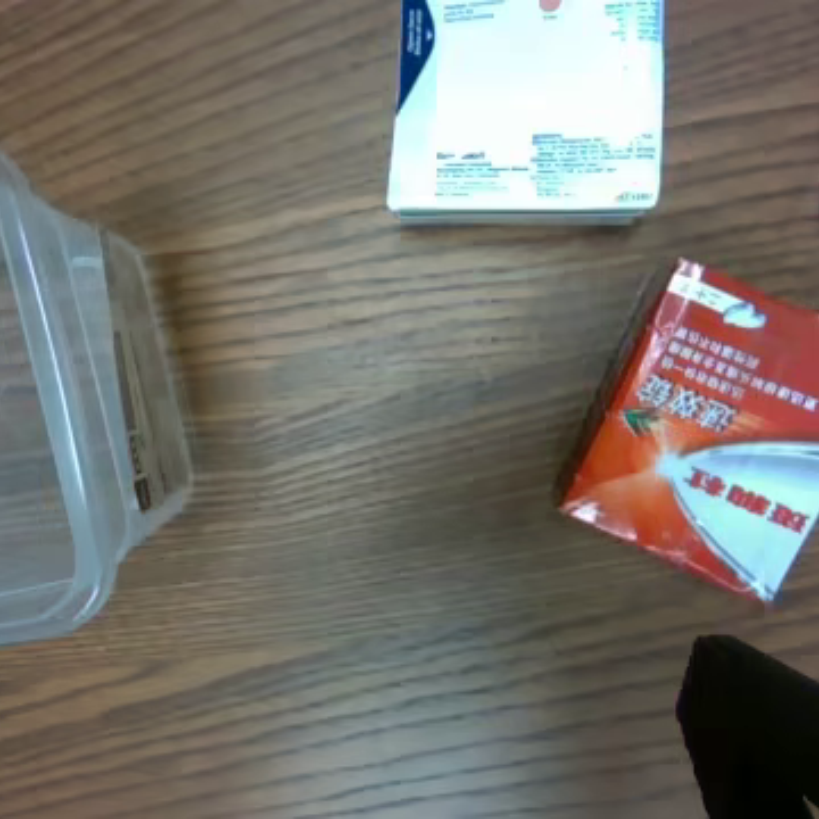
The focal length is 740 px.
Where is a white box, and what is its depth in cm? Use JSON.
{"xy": [526, 126], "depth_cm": 21.9}
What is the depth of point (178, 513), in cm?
29.3
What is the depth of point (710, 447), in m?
0.221
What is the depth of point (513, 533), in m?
0.268
